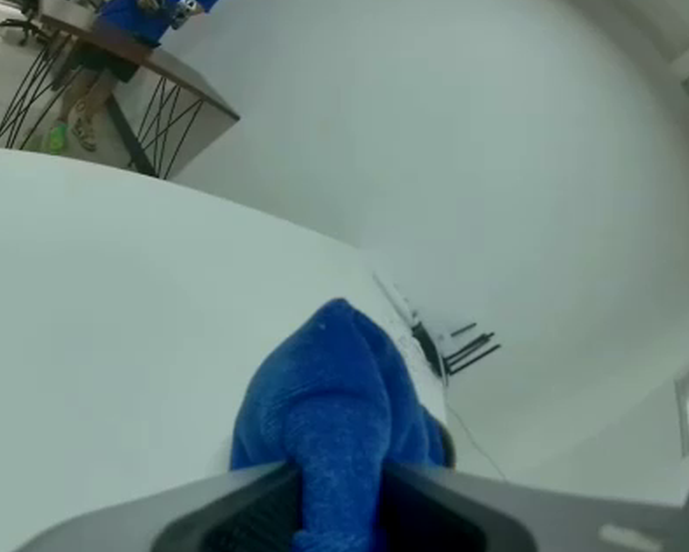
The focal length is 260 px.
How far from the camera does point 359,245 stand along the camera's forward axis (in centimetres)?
109.0

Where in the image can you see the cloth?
(343, 413)

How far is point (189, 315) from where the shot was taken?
7.58 inches

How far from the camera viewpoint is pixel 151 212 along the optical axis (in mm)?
232

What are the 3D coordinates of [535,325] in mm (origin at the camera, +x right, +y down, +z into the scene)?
(754, 164, 906)

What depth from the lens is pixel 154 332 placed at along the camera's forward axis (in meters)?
0.157

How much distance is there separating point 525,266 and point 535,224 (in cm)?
16.3

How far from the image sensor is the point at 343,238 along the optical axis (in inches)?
43.46

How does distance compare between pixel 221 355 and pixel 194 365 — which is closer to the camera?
pixel 194 365

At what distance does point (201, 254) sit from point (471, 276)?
3.151ft

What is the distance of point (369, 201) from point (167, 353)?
100.4 centimetres

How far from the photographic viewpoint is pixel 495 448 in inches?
33.99

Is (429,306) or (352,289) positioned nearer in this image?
(352,289)

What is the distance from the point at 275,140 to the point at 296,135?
10.4cm

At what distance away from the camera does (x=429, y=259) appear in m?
1.021

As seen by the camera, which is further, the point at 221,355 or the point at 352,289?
the point at 352,289

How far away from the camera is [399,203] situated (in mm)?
1039

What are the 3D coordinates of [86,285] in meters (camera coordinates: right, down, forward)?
(-0.172, -0.003, 0.133)
